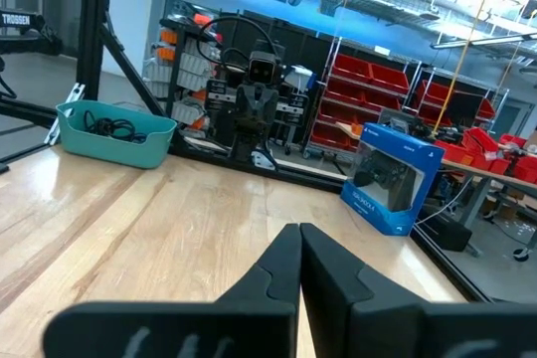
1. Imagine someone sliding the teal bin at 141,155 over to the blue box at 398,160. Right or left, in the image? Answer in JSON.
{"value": "right"}
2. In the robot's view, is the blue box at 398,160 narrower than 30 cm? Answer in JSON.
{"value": true}
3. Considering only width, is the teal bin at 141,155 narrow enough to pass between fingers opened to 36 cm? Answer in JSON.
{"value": true}
